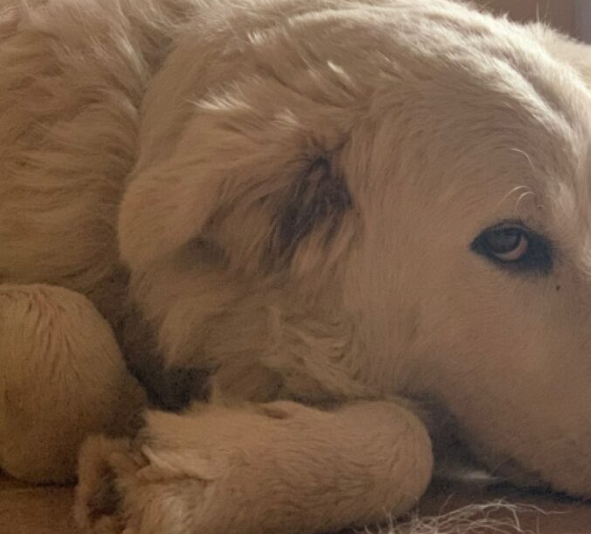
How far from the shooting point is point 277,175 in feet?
4.21

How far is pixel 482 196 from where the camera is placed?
128 centimetres

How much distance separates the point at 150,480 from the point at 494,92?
64 cm

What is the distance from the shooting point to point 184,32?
1488mm

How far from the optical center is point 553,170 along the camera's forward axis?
1.28 metres

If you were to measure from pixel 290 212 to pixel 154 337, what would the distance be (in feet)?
0.84

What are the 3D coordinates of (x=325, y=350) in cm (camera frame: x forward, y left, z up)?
(134, -4, -11)

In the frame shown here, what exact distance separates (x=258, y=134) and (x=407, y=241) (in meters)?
0.23

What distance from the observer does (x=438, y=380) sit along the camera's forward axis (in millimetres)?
1327

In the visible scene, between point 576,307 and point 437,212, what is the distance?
0.67ft

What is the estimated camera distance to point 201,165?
125cm

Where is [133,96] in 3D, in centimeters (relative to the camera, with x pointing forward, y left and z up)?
(145, 22, 23)

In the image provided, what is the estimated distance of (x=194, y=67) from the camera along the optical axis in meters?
1.41

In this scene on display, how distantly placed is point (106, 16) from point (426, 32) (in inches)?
18.1

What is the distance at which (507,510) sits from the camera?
1.23m

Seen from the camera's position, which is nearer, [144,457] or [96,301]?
[144,457]

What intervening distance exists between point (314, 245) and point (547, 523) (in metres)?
0.43

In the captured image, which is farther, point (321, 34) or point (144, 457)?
point (321, 34)

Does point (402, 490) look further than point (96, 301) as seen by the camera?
No

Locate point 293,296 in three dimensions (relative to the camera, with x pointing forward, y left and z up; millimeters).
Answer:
(1367, 2, -38)

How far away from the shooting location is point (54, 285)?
1.40 m
